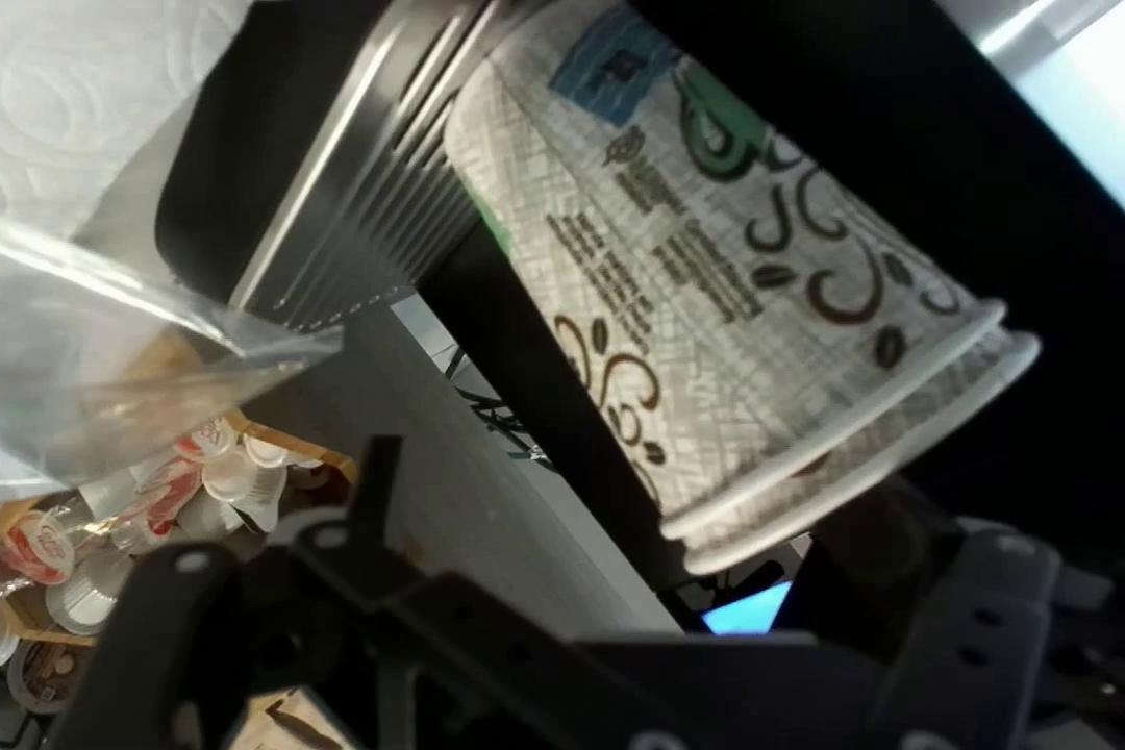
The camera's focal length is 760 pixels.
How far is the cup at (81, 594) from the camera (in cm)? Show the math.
True size ≈ 4.2 cm
Edges: (63, 626), (107, 548)
Size in pixels = √((107 − 63)² + (626 − 548)²) = 90 px
Distance = focal length × true size ÷ size in pixels = 760 × 4.2 ÷ 90 = 35.5 cm
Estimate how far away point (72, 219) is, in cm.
18.1
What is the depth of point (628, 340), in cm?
17.5
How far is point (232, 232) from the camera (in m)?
0.196
